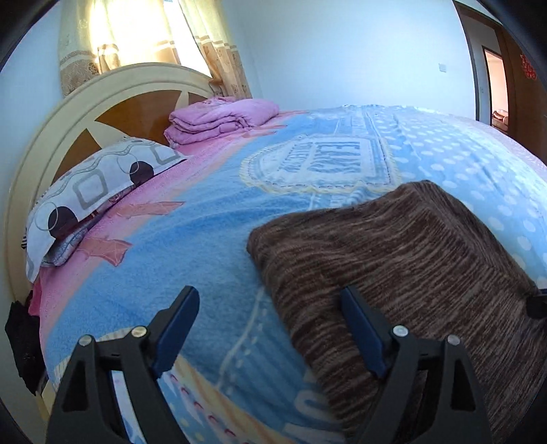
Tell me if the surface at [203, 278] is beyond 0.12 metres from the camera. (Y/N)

Y

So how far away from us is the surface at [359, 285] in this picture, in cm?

12.3 centimetres

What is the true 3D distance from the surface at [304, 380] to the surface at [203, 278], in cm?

12.3 centimetres

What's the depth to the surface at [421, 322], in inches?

3.7 inches

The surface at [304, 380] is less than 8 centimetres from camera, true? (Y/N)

N

